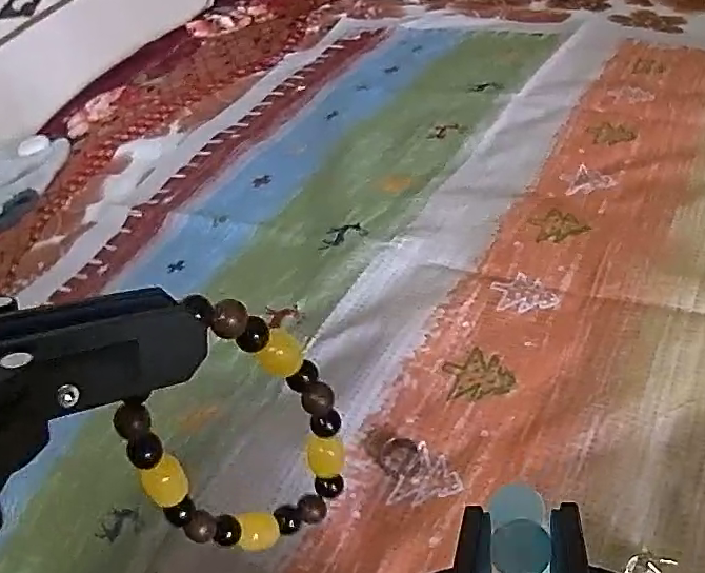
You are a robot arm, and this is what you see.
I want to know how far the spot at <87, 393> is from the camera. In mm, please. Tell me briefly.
The camera is separated from the spot at <87, 393> by 129 millimetres.

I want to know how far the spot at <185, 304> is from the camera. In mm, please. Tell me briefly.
The camera is separated from the spot at <185, 304> by 161 millimetres.

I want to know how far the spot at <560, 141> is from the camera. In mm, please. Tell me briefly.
The camera is separated from the spot at <560, 141> by 505 millimetres.

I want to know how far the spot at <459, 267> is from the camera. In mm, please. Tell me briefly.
The camera is separated from the spot at <459, 267> by 418 millimetres.

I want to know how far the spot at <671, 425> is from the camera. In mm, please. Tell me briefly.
The camera is separated from the spot at <671, 425> by 285 millimetres.

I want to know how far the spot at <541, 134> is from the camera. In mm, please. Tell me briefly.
The camera is separated from the spot at <541, 134> by 520 millimetres.

